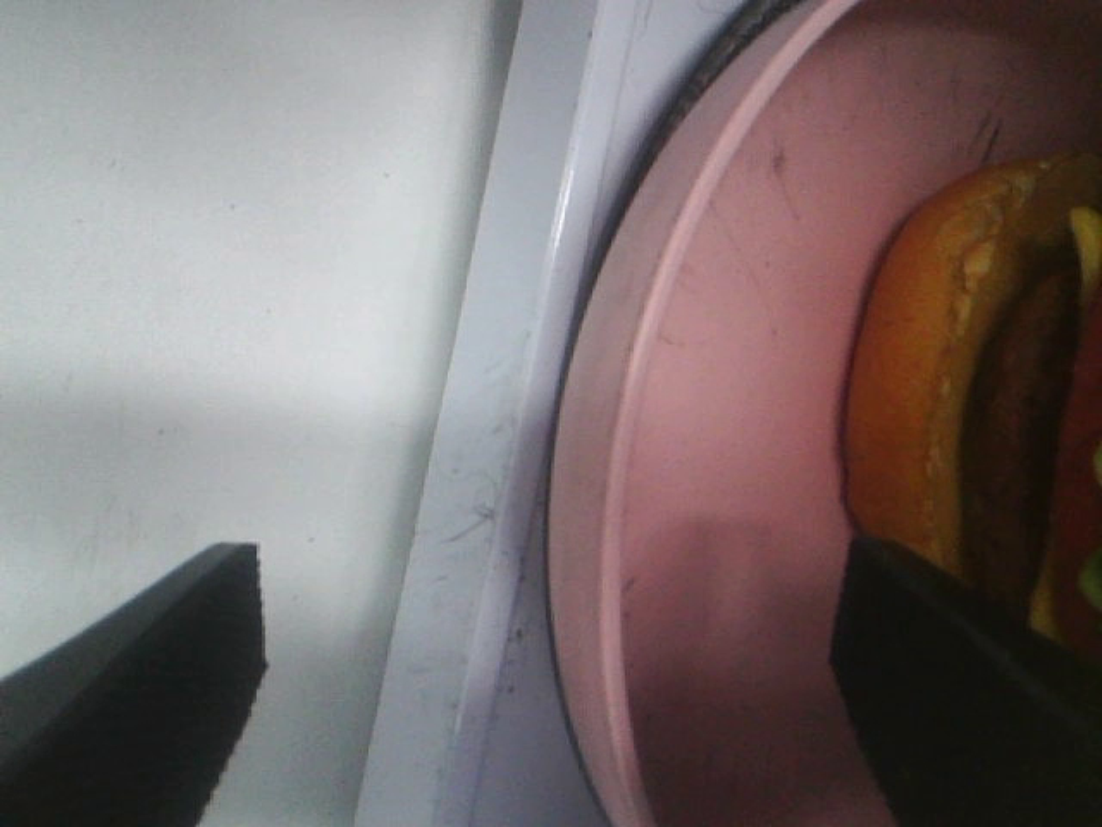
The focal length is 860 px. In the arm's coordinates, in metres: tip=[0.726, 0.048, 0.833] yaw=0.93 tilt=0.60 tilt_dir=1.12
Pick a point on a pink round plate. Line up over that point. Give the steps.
Pink round plate: at (701, 529)
Going straight down, the gripper lands at: (552, 603)
Error right in the image ≈ 0.051 m
Error up in the image ≈ -0.010 m, ignoring height (the point only appears above the landing spot because of the viewpoint)
Image right, in the arm's axes = (cos(yaw), sin(yaw)) = (cos(0.93), sin(0.93)) = (0.598, 0.802)
Image up, in the arm's axes = (-sin(yaw), cos(yaw)) = (-0.802, 0.598)
Move = error right × image right + error up × image up = 0.051 × (0.598, 0.802) + (-0.010) × (-0.802, 0.598) = (0.039, 0.035) m
New position = tip + move = (0.726, 0.048) + (0.039, 0.035) = (0.765, 0.083) m
Distance to move = √(0.039² + 0.035²) = 0.052 m
Lined up to begin with (within 0.02 m)? 0.052 ≥ 0.02, so no
